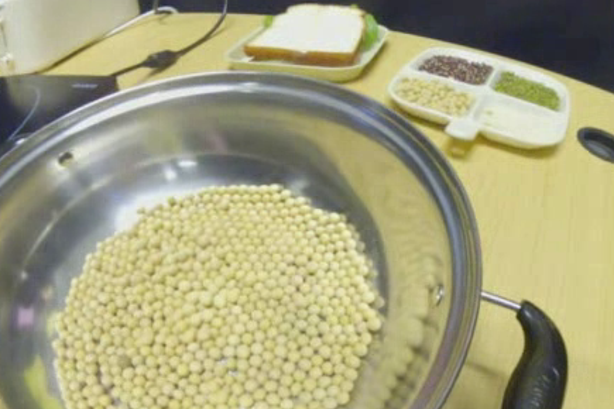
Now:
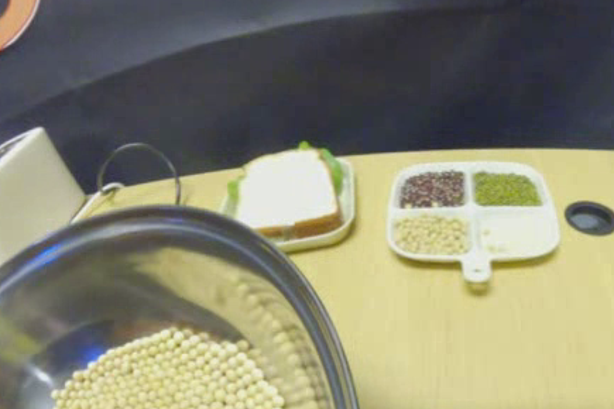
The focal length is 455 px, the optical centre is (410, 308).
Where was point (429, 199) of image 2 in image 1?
[448, 73]
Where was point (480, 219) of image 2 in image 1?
[489, 101]
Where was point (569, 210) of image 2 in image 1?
[584, 131]
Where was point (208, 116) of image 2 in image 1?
out of view
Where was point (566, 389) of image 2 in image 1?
[499, 270]
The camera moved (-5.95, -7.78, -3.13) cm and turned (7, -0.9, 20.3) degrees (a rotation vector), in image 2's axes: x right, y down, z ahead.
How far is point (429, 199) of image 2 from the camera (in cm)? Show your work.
Match in image 1: (448, 73)
Lens distortion: too large to triangulate
Depth by eye ≈ 45.0 cm
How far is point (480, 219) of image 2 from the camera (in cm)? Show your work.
Match in image 1: (489, 101)
Lens distortion: too large to triangulate
Depth by eye ≈ 42.1 cm
